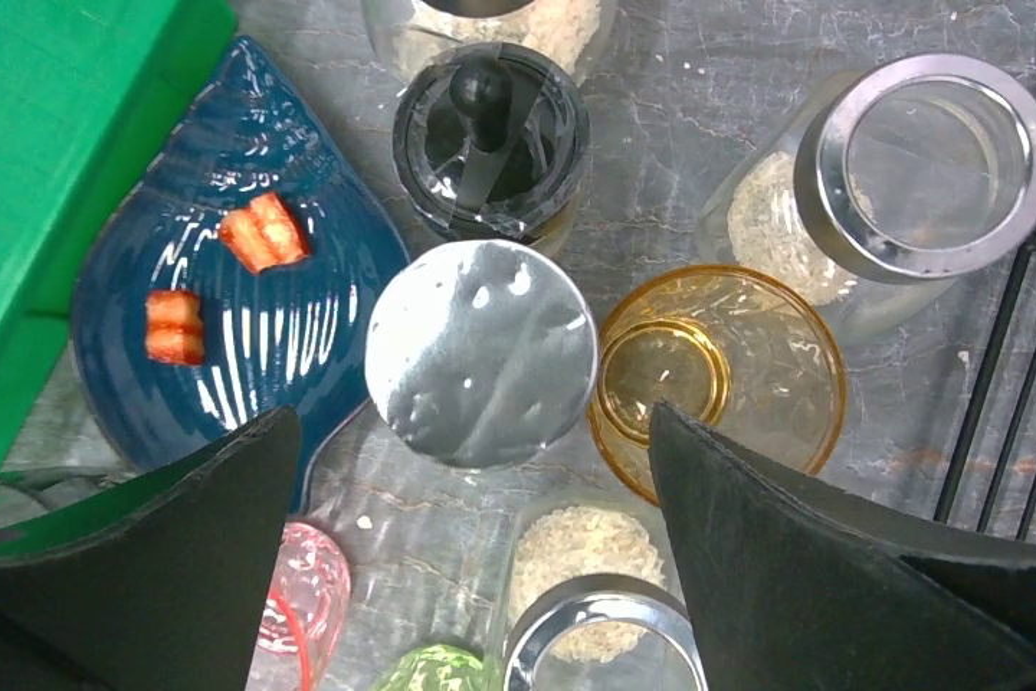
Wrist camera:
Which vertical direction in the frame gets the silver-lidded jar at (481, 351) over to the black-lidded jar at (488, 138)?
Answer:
Up.
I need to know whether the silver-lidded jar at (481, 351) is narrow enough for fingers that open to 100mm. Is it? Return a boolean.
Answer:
True
